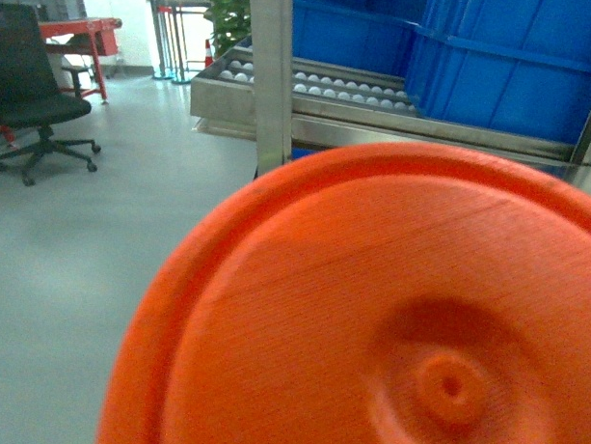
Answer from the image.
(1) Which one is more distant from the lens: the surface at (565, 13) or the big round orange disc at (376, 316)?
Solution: surface at (565, 13)
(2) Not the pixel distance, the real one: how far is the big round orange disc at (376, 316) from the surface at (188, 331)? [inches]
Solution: 1.5
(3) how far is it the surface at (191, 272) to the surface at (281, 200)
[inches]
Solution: 1.0
